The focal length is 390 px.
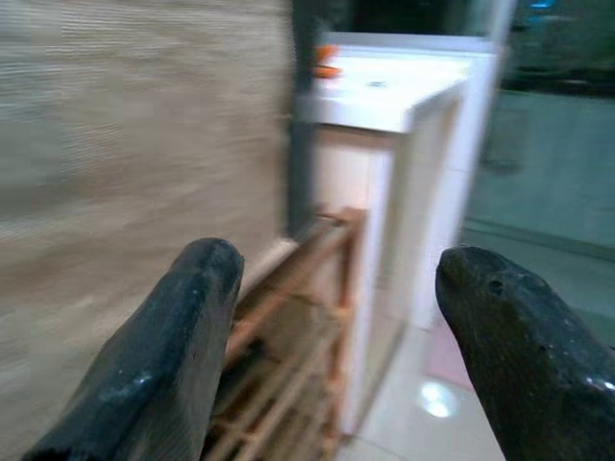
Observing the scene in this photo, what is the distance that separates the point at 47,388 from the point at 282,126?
0.26m

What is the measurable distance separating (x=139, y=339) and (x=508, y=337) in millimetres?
63

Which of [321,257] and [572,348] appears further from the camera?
[321,257]

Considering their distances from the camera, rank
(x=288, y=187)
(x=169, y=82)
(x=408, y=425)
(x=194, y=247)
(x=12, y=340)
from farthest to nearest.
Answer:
(x=408, y=425), (x=288, y=187), (x=169, y=82), (x=12, y=340), (x=194, y=247)

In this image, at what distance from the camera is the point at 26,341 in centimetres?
18.8

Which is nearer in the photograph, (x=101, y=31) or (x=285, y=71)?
(x=101, y=31)

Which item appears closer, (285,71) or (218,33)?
(218,33)

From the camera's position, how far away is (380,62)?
0.96 metres

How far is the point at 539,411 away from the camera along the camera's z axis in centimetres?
6.3

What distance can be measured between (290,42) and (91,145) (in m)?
0.21

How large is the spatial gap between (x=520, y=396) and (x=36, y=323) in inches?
8.37

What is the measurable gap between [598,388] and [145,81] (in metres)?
0.23

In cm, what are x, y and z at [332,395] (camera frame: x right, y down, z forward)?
(4.9, 33.6, 75.1)

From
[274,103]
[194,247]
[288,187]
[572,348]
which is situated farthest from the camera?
[288,187]

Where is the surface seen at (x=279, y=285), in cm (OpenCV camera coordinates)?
(-3.2, 6.9, 42.7)

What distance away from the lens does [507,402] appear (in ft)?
0.23

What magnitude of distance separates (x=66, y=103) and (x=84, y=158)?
2.7 cm

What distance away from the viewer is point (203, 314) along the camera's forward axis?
2.71 inches

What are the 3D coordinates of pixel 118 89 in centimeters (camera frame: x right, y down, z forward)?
(-9.9, -7.0, 20.1)

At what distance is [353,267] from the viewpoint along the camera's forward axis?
25.69 inches

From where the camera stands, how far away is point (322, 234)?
0.54 m

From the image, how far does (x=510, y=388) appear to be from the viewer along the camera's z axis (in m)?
0.07

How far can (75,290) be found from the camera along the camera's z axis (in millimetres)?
204
